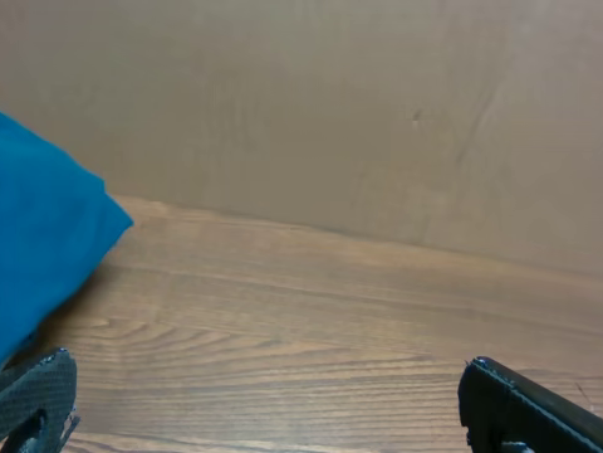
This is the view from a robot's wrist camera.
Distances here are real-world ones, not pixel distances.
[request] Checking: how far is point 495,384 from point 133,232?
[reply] about 53.8cm
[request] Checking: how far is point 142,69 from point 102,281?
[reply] about 28.0cm
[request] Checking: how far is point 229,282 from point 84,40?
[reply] about 35.8cm
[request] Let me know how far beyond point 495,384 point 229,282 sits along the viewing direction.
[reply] about 43.3cm
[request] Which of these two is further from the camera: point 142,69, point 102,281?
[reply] point 142,69
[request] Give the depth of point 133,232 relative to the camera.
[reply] about 54.9cm
